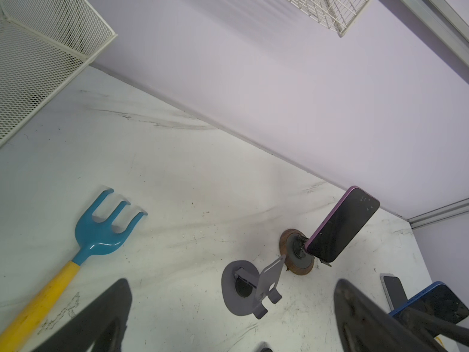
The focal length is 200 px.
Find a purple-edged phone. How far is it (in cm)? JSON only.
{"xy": [357, 206], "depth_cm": 36.2}
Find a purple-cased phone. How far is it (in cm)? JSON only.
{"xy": [352, 187], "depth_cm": 35.2}
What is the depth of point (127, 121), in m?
0.42
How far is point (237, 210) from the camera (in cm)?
44.1
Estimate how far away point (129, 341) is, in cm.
26.5
